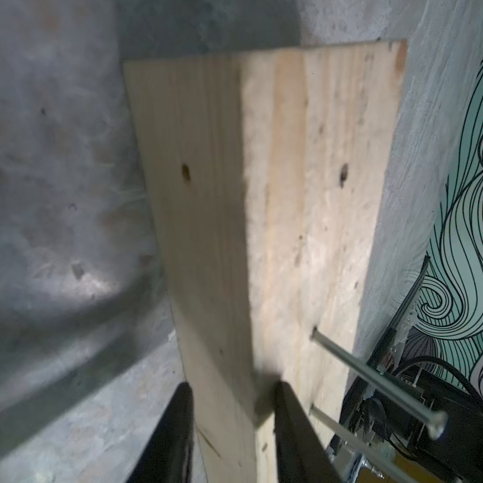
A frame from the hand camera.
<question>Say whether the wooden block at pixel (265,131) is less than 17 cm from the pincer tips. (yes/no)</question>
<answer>yes</answer>
